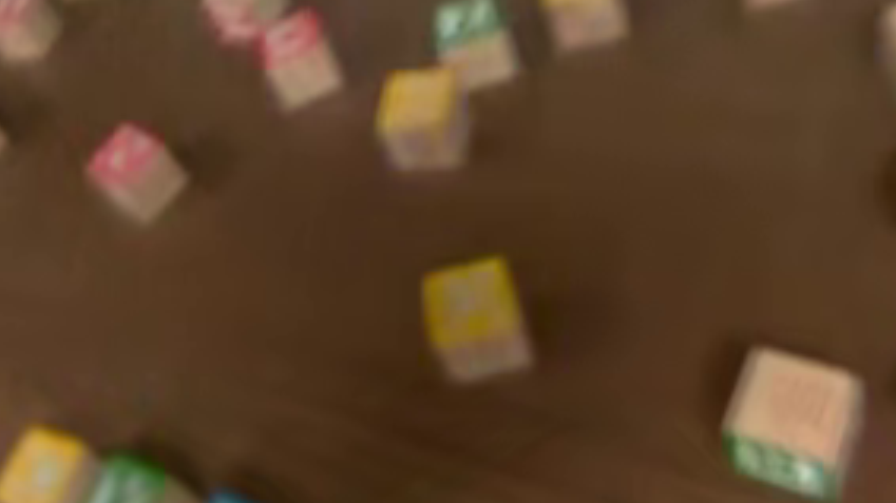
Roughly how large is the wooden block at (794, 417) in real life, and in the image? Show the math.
Actual size ~ 4.0 cm
Edges: (775, 483), (811, 362)
Size in the image = sqrt((811 - 775)**2 + (483 - 362)**2) = 126 px
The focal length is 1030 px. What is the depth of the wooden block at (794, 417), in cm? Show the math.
Distance = focal length * actual size / size in the image = 1030 * 4.0 / 126 = 32.7 cm
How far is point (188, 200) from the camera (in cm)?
50.9
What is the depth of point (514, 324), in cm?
37.1
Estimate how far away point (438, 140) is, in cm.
45.4
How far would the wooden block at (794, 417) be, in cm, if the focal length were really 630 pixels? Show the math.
Distance = focal length * actual size / size in the image = 630 * 4.0 / 126 = 20.0 cm
